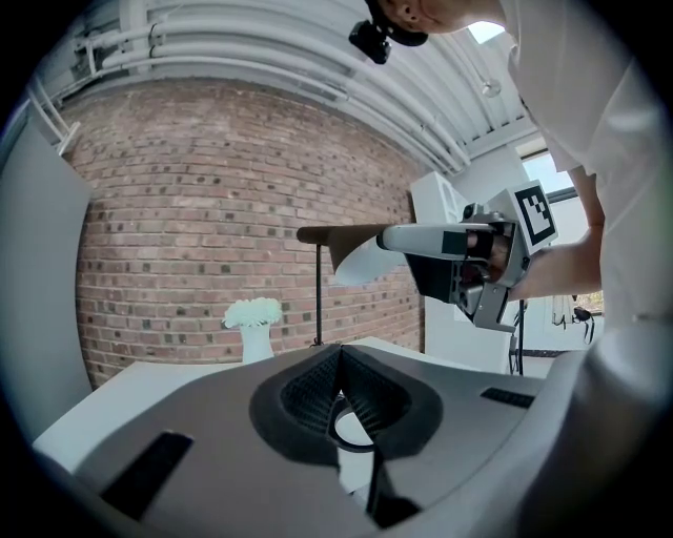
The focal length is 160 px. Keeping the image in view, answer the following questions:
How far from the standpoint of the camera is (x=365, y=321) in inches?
37.15

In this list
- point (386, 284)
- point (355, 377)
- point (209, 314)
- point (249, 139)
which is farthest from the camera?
point (386, 284)

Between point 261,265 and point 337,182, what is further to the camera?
point 337,182

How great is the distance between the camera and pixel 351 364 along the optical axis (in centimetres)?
9.0

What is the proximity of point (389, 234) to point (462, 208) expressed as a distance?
1852mm

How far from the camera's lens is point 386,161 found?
4.185 ft

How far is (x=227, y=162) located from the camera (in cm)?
62.7

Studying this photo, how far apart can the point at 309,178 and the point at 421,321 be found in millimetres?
1387

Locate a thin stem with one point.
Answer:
[318, 301]

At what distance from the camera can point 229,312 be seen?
1.010 ft

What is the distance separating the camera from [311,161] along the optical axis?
2.883 feet

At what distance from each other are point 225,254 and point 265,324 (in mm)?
455

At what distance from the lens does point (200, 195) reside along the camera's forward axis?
1.833ft

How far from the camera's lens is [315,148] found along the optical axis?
2.972ft

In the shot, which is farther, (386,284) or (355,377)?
(386,284)

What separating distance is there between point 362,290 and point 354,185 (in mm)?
716

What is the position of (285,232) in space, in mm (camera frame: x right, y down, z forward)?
(-264, -167, 757)

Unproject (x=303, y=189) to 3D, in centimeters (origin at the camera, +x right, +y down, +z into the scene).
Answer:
(-19.8, -43.1, 83.0)
